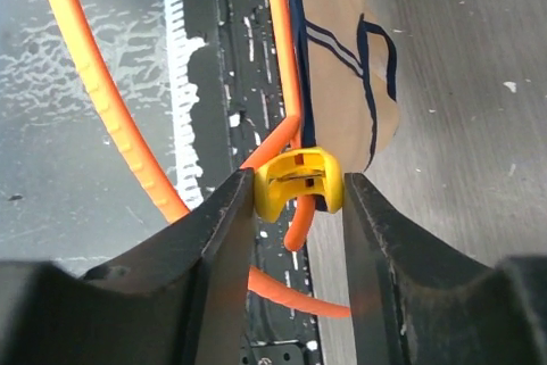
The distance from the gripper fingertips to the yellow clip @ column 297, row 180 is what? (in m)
About 0.005 m

